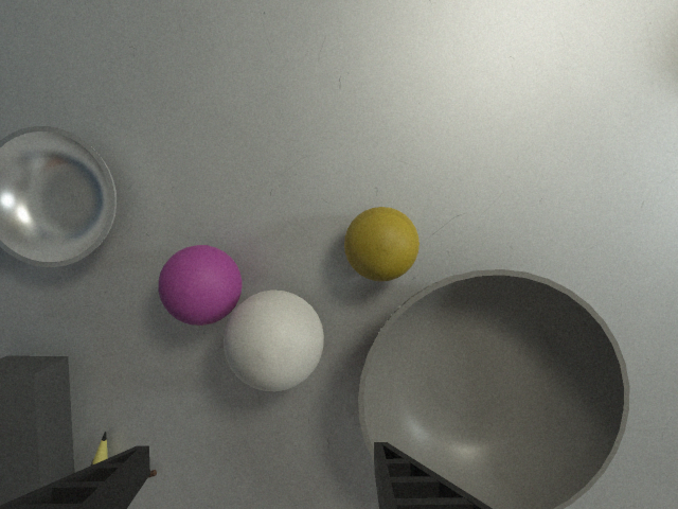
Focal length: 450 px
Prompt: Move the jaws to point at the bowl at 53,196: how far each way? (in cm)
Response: 15.1 left and 9.3 up

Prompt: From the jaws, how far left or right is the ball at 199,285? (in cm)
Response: 4.9 left

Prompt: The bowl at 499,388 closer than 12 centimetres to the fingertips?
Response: No

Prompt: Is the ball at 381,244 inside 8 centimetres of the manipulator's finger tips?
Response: No

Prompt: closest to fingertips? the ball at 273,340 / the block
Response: ball

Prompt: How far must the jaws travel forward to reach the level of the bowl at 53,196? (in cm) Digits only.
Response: 13.7

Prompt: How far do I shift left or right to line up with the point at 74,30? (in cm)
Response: 13.4 left

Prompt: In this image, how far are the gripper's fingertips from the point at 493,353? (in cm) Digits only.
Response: 18.1

